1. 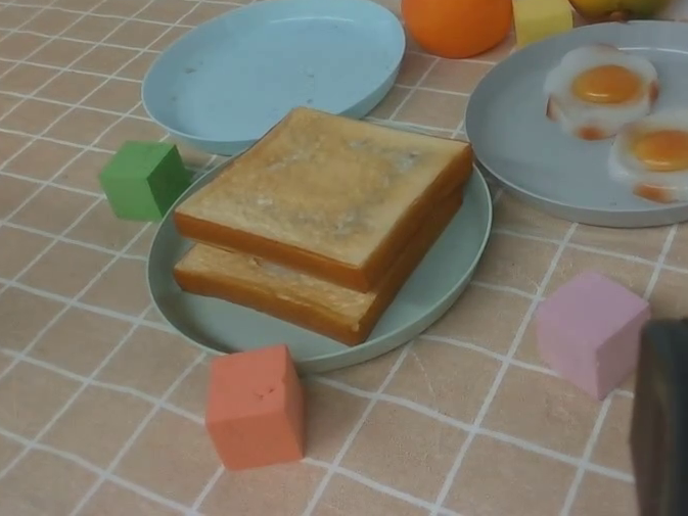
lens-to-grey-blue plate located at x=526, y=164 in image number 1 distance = 54.0 cm
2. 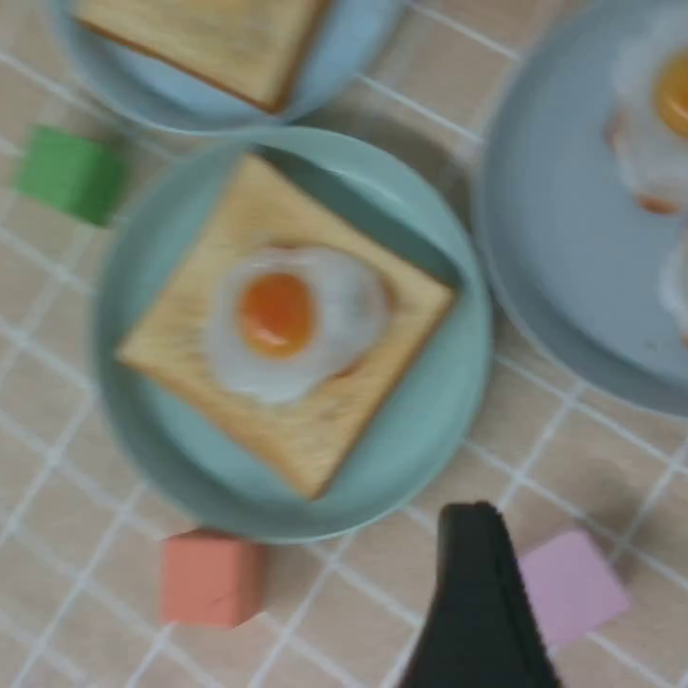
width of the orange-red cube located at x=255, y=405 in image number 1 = 4.4 cm
